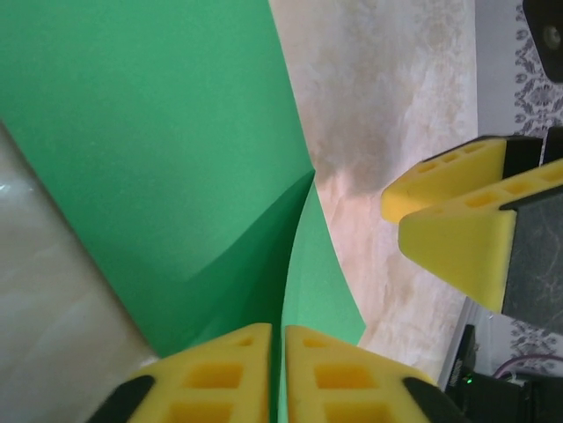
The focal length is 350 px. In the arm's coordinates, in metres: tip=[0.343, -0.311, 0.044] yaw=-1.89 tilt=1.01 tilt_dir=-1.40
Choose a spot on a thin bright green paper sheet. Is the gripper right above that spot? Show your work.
Thin bright green paper sheet: pixel (149, 112)
Going straight down, the gripper lands at: (212, 321)
Offset right in the picture ~ -0.022 m
Offset up in the picture ~ 0.060 m
Picture right, in the arm's axes = (cos(yaw), sin(yaw)) = (cos(-1.89), sin(-1.89)) = (-0.314, -0.949)
Picture up, in the arm's axes = (-sin(yaw), cos(yaw)) = (0.949, -0.314)
Move = offset right * picture right + offset up * picture up = -0.022 * (-0.314, -0.949) + 0.060 * (0.949, -0.314) = (0.064, 0.002) m
New position = tip + move = (0.343, -0.311) + (0.064, 0.002) = (0.407, -0.309) m
Distance to move = sqrt(0.064**2 + 0.002**2) = 0.064 m
Lined up (within 0.02 m)? 0.064 >= 0.02, so no
